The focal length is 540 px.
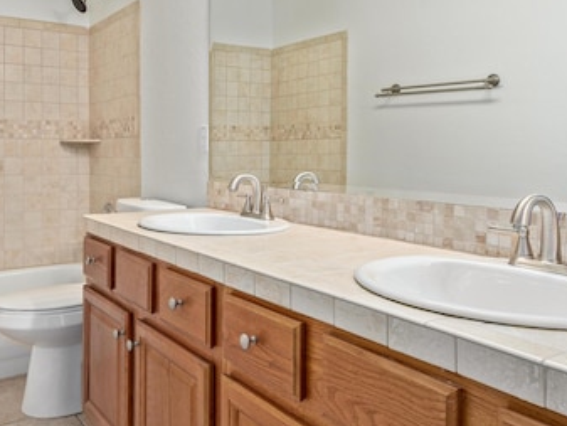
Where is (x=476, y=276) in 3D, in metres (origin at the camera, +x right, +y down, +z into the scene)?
(0.38, 0.12, 1.15)

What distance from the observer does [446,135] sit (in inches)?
57.1

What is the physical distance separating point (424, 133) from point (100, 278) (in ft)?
3.75

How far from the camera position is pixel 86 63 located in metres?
3.42

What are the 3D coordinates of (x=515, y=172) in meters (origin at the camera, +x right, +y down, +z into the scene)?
(0.52, -0.10, 1.31)

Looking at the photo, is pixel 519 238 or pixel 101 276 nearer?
pixel 519 238

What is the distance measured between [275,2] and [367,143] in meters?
0.73

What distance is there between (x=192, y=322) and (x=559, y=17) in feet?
3.49

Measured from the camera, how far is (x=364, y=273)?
1020 mm

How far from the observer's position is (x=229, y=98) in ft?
7.23

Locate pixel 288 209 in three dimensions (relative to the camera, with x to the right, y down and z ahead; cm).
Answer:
(1, -2, 193)

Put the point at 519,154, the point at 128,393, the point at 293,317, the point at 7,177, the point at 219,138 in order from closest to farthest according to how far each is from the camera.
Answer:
the point at 293,317, the point at 519,154, the point at 128,393, the point at 219,138, the point at 7,177

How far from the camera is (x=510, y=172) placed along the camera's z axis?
132 centimetres

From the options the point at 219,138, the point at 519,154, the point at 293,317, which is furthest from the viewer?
the point at 219,138

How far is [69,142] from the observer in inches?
133

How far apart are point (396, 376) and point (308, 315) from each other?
21 centimetres

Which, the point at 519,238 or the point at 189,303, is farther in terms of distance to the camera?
the point at 189,303

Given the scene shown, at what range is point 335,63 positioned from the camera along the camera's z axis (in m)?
1.78

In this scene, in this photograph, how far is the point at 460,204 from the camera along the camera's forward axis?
1382mm

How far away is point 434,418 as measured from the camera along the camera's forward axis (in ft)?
2.59

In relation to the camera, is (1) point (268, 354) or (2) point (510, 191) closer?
(1) point (268, 354)

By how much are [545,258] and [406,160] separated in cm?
50

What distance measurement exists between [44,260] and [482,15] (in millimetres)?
2953
